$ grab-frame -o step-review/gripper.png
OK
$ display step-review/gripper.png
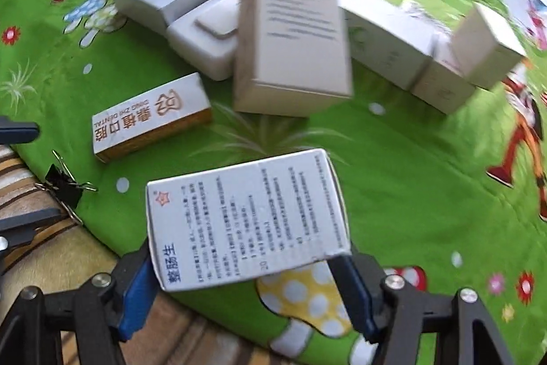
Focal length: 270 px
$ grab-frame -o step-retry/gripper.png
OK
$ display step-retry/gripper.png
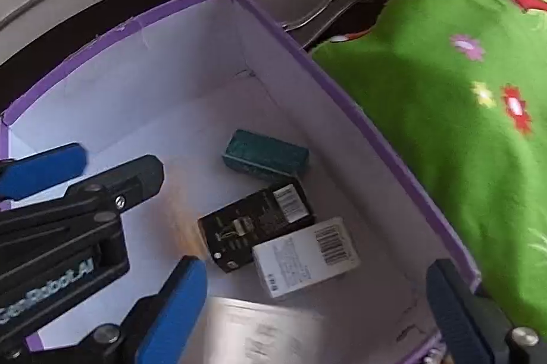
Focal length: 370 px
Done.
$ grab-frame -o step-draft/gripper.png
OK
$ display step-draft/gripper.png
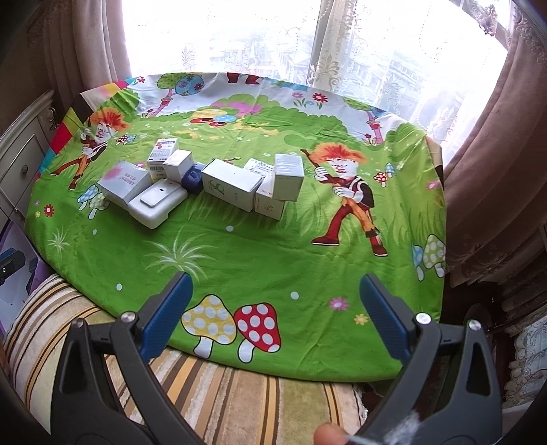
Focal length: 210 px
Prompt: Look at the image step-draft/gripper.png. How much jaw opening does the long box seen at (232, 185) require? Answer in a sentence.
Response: The physical width of the long box seen at (232, 185) comes out to 53 mm.

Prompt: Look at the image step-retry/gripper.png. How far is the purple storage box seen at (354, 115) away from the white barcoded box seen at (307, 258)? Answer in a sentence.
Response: The vector from the purple storage box seen at (354, 115) to the white barcoded box seen at (307, 258) has a length of 103 mm.

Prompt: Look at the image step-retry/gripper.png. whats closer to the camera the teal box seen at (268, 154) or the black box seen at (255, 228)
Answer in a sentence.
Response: Of the teal box seen at (268, 154) and the black box seen at (255, 228), the camera is closer to the black box.

